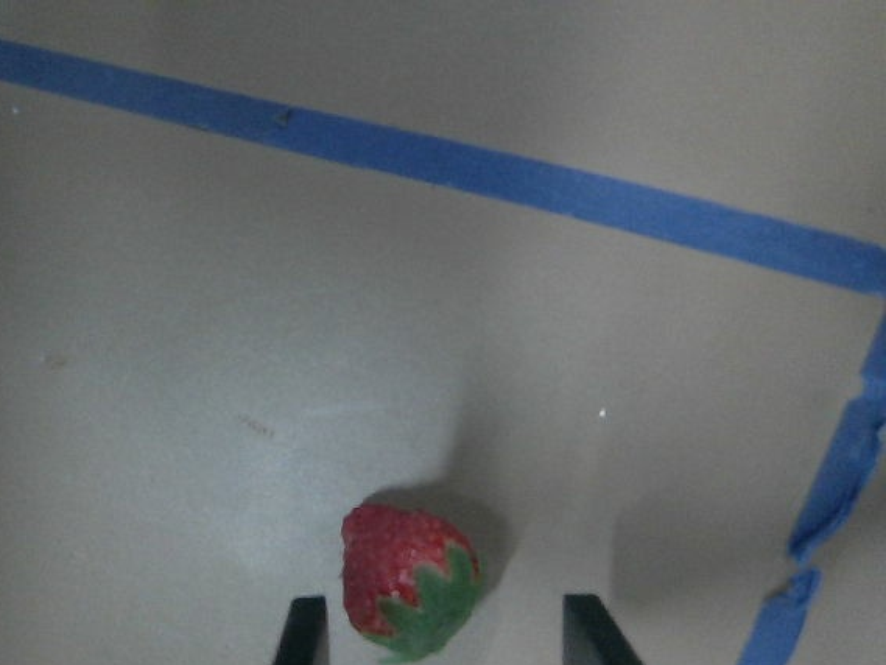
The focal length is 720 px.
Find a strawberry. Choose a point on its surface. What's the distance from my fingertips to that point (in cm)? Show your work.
Where the fingertips would meet: pixel (444, 636), depth ≈ 16.0 cm
Strawberry: pixel (410, 564), depth ≈ 15.4 cm
Ahead = object depth − fingertip depth = 15.4 − 16.0 = -0.6 cm
Right of the fingertips ≈ -0.8 cm
Down from the fingertips ≈ -1.8 cm
Straight-line distance = √(ahead² + right² + down²) = √((-0.6)² + (-0.8)² + (-1.8)²) = 2.1 cm
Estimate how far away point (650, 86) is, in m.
0.15
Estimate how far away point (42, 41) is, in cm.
17.9
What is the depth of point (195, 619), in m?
0.20
